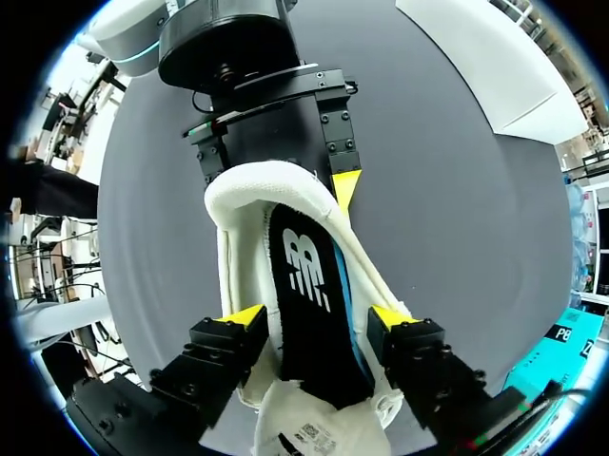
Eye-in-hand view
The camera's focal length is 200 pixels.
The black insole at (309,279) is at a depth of 0.129 m.
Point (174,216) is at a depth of 0.185 m.
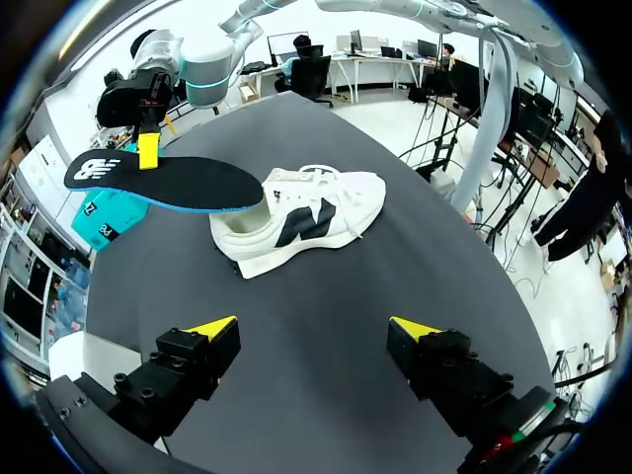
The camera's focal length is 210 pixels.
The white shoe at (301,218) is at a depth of 0.280 m.
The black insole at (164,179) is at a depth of 0.167 m.
